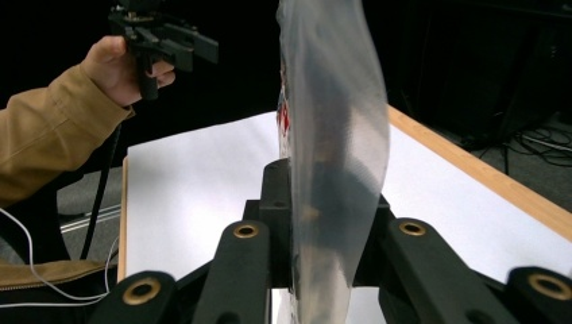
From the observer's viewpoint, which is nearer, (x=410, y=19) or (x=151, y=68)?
(x=151, y=68)

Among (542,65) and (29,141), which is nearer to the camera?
(29,141)

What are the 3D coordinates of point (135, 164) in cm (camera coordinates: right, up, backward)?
(-27.4, -0.4, -53.4)

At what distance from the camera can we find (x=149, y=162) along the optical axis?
53.3 cm

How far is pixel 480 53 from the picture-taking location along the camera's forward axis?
1.36 metres

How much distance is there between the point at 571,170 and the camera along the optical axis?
1434 millimetres

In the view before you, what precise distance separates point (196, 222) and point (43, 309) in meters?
0.19

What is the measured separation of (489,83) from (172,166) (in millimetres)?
1520

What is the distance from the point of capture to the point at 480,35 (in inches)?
52.15

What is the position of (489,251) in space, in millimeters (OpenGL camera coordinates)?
(243, -107, -347)

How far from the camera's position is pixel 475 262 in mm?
338

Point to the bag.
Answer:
(333, 135)

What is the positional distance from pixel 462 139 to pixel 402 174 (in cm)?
143.8

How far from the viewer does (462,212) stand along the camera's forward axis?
398 millimetres

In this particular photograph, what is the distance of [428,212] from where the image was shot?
401mm

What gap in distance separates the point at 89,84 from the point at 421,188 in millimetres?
488

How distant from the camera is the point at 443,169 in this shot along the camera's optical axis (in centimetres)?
47.1

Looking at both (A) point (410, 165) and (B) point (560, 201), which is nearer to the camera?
(A) point (410, 165)
